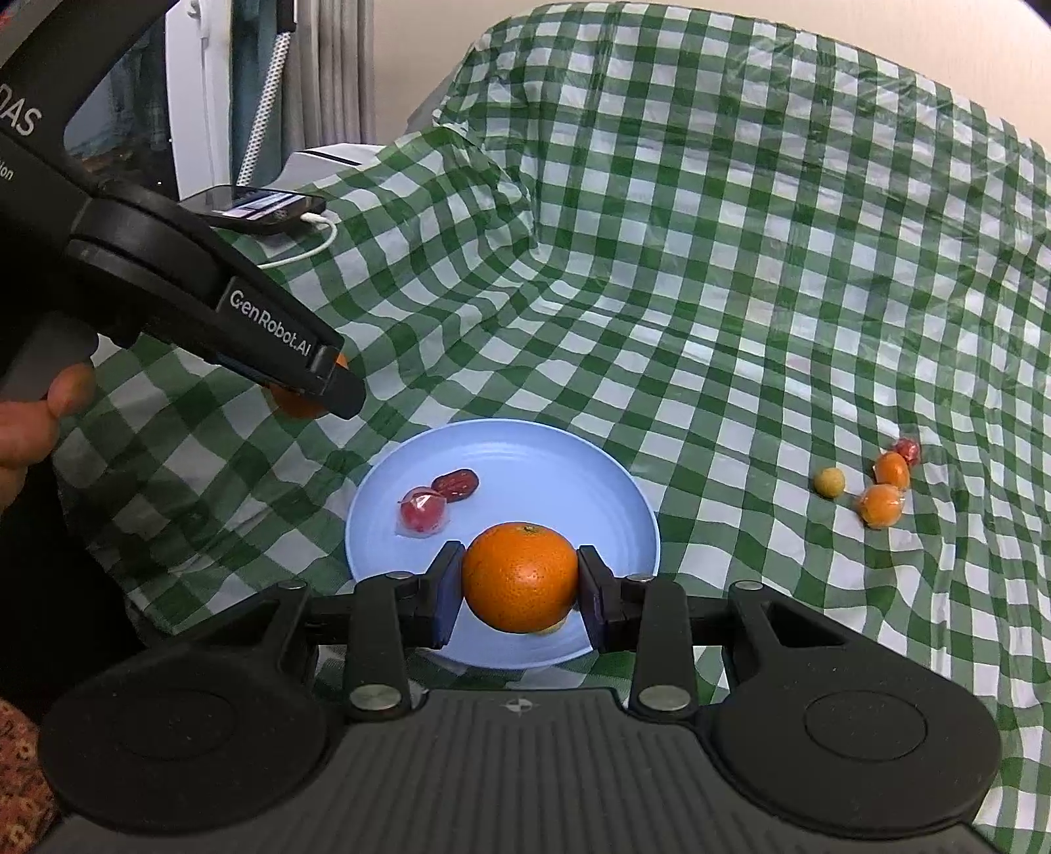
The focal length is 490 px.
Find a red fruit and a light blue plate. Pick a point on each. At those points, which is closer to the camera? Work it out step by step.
Red fruit: pixel (421, 511), depth ≈ 30.6 cm
Light blue plate: pixel (542, 475), depth ≈ 36.3 cm
Compare the depths: 30.6 < 36.3
Closer to the camera: red fruit
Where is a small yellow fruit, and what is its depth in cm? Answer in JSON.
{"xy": [829, 481], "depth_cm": 36.6}
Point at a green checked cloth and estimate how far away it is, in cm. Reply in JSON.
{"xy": [742, 253], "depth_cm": 55.0}
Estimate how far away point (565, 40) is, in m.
0.52
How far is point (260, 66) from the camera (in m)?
0.61
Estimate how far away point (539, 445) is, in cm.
37.6
